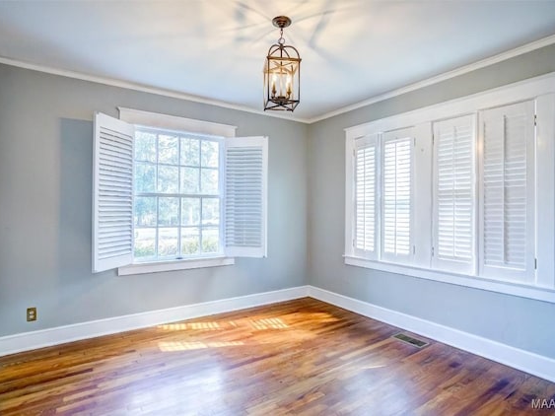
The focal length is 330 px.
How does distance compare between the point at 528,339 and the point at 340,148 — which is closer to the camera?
the point at 528,339

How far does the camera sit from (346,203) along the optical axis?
4.19 meters

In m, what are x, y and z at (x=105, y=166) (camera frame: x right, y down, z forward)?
(-1.57, -0.38, 3.03)

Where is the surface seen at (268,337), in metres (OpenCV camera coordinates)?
(-0.09, 1.28, 3.28)

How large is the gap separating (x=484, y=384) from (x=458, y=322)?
703mm

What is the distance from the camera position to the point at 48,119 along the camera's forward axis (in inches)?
120

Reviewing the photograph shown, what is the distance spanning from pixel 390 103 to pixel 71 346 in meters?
4.02

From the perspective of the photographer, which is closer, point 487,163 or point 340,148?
point 487,163

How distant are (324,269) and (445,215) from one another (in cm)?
187

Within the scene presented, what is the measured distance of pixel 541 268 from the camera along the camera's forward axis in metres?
2.51

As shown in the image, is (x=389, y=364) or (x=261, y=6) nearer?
(x=261, y=6)

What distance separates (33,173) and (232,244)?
2067mm

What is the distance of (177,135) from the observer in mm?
3788

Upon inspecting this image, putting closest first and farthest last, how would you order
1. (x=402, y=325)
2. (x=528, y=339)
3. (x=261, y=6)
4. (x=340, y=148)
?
(x=261, y=6)
(x=528, y=339)
(x=402, y=325)
(x=340, y=148)

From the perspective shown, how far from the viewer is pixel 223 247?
4050 mm

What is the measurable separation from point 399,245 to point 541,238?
127cm

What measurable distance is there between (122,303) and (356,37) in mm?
3278

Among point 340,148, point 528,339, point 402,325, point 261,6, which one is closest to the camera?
point 261,6

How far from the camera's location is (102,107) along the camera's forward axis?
3.32 meters

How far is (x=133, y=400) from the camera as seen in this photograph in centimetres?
220

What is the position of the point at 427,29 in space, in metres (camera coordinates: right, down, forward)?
(1.07, -1.28, 2.36)

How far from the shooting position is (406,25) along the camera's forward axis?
231 cm

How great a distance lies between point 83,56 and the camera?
2.83m
